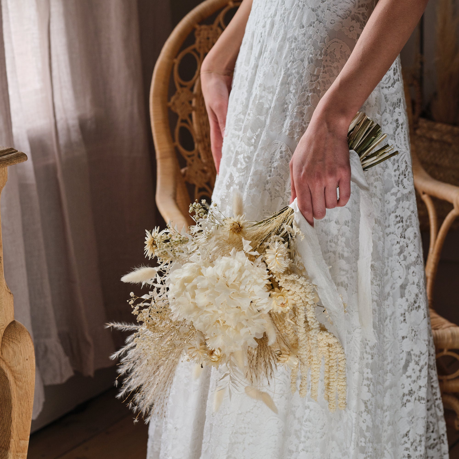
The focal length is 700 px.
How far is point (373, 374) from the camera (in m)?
1.156
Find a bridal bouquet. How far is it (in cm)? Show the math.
Position in the image: (235, 303)
Edge pixels: (127, 398), (395, 152)
Apparent size = sqrt((395 - 127)^2 + (398 - 152)^2) = 364 px
Actual size ≈ 53.0 cm
Distance = focal length * actual size / apparent size = 700 * 53.0 / 364 = 101.9 cm
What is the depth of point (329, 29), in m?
1.120
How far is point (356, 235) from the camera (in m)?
1.144
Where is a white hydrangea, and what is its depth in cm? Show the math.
Position in the image: (222, 299)
Edge pixels: (171, 271), (268, 325)
Apparent size = sqrt((268 - 171)^2 + (325 - 271)^2) = 111 px
Actual size ≈ 15.4 cm
Distance = focal length * actual size / apparent size = 700 * 15.4 / 111 = 97.1 cm
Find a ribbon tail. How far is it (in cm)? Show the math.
Position in the image: (363, 247)
Edge pixels: (352, 150), (370, 341)
Apparent size = sqrt((370 - 352)^2 + (341 - 150)^2) = 192 px
Actual size ≈ 30.3 cm
Distance = focal length * actual size / apparent size = 700 * 30.3 / 192 = 110.5 cm
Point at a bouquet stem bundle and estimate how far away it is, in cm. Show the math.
Position in the image: (368, 141)
Edge pixels: (354, 116), (380, 162)
Apparent size = sqrt((380 - 354)^2 + (162 - 116)^2) = 53 px
Actual size ≈ 7.9 cm
Distance = focal length * actual size / apparent size = 700 * 7.9 / 53 = 104.3 cm
